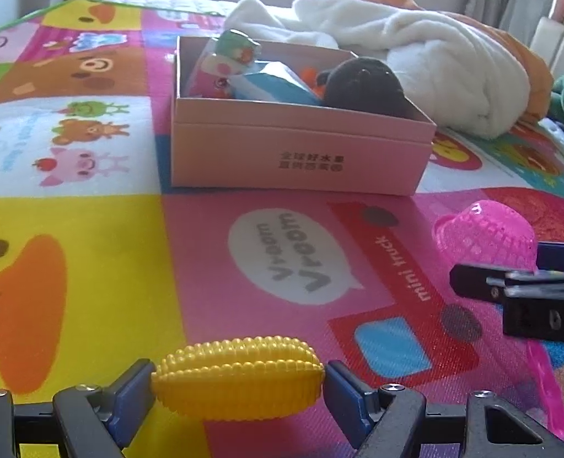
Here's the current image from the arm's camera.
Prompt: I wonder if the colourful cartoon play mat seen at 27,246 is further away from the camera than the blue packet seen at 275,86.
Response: no

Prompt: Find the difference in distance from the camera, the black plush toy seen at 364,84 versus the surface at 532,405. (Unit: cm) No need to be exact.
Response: 13 cm

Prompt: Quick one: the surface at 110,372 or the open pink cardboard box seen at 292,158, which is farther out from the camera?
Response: the open pink cardboard box seen at 292,158

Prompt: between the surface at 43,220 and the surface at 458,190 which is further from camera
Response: the surface at 458,190

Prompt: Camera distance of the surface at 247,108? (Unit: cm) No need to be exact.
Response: 26 cm

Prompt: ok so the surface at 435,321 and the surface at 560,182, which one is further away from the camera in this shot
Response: the surface at 560,182

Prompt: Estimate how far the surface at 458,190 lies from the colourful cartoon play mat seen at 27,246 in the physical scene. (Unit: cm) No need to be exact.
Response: 36 cm

